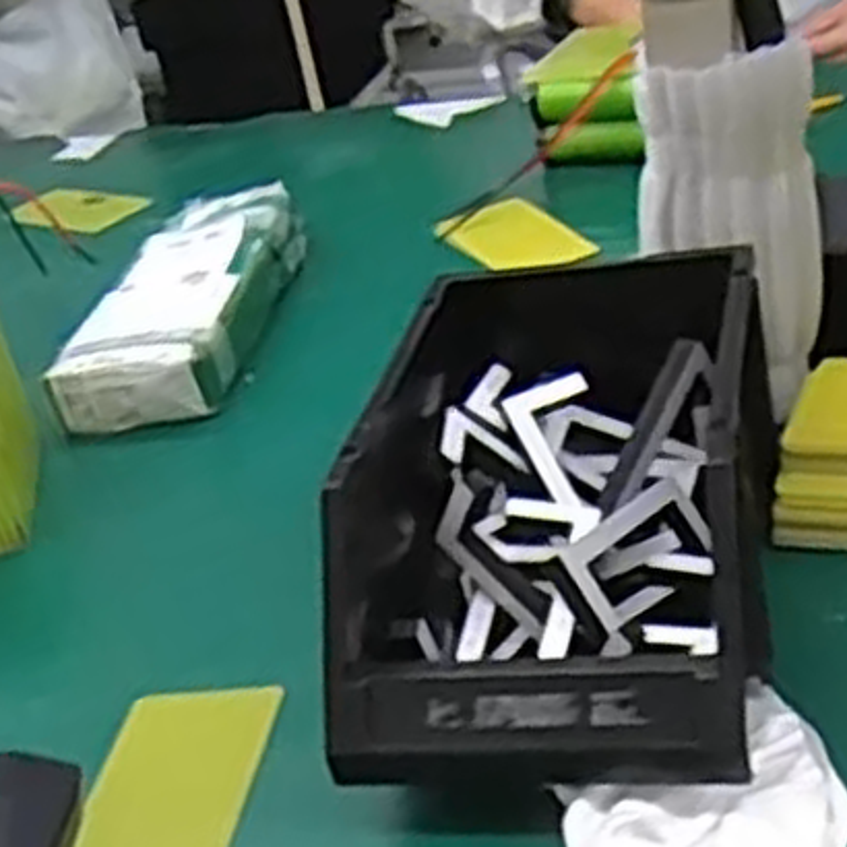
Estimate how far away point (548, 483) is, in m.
0.567
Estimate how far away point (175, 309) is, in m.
0.964
